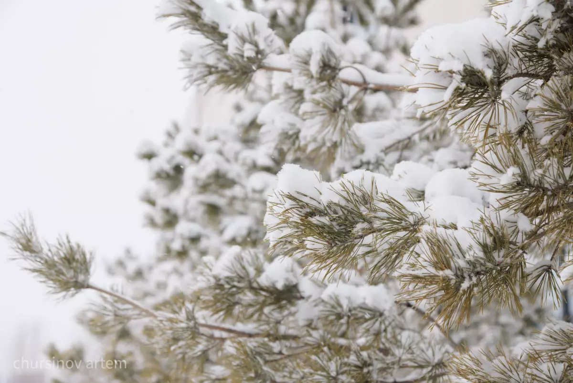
Guess how far the clump of snow located at (359, 296) is from the lens. [centimeters] Just the number. Answer: 57.4
